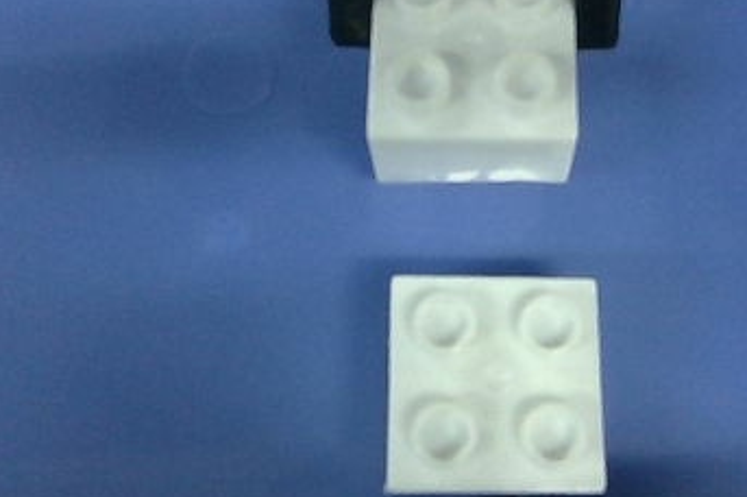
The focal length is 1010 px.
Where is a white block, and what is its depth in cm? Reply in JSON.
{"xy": [491, 354], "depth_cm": 15.0}
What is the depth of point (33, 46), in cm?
18.0
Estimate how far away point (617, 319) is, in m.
0.174
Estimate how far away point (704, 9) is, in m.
0.193
